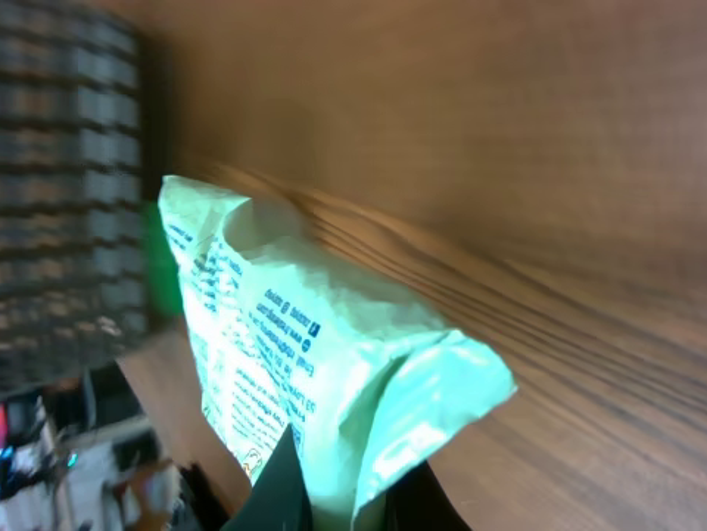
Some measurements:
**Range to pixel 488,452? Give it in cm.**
Depth: 21.1 centimeters.

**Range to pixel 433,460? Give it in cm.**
Depth: 24.0 centimeters.

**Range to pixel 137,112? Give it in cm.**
Depth: 45.5 centimeters.

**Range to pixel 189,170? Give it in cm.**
Depth: 45.0 centimeters.

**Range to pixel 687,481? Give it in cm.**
Depth: 15.0 centimeters.

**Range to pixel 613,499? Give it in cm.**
Depth: 16.9 centimeters.

